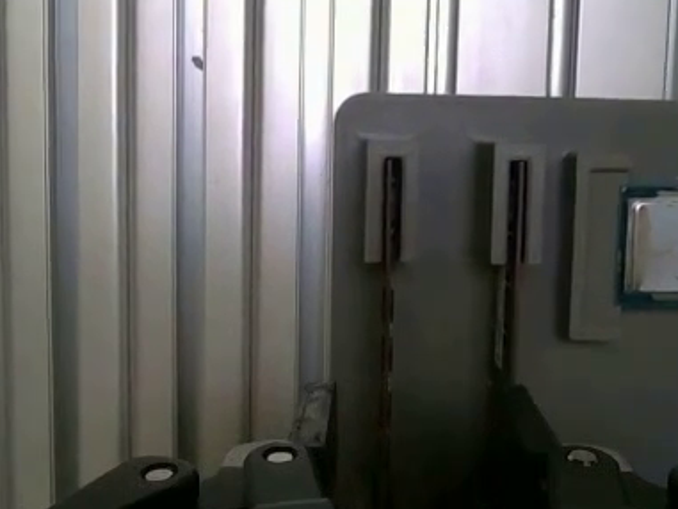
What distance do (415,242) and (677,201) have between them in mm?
81

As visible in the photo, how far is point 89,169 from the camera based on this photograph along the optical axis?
8.89 inches

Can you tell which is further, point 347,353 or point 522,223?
point 347,353

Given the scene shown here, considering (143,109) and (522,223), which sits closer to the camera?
(522,223)

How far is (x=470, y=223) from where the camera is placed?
22.0 cm

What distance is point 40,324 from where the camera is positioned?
0.766 ft

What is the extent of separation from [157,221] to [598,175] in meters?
0.139

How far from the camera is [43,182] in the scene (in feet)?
0.743

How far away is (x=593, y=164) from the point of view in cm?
20.9

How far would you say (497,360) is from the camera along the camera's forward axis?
0.740 feet

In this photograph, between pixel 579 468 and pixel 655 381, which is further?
pixel 655 381

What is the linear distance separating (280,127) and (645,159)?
116mm

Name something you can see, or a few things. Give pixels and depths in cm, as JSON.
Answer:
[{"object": "grey parts holder", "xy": [648, 401], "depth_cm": 23.0}, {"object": "processor chip", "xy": [673, 244], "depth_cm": 21.0}]

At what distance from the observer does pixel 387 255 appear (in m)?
0.207

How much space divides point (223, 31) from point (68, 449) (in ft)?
0.481

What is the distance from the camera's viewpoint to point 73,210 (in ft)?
0.750

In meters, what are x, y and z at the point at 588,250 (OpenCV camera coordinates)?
(0.076, -0.001, 0.213)

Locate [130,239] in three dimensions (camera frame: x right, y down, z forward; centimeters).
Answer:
(-6.7, -0.5, 23.0)
